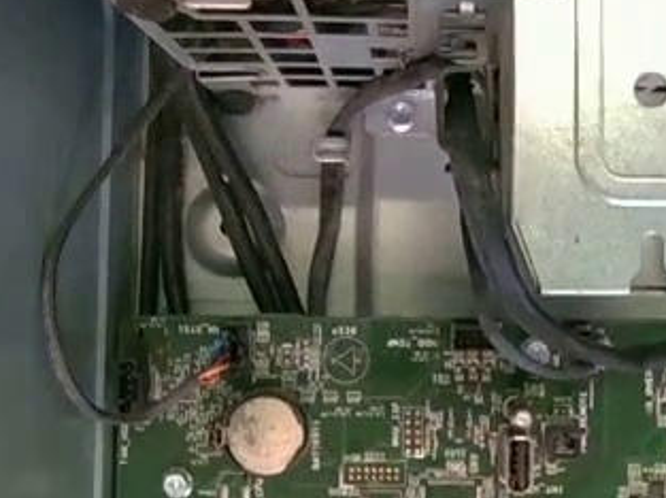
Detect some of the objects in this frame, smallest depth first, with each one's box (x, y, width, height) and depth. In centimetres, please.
1. black cable: [179, 83, 125, 232], 23.6 cm
2. silver screw: [387, 100, 28, 34], 23.8 cm
3. black cable: [306, 55, 149, 262], 24.1 cm

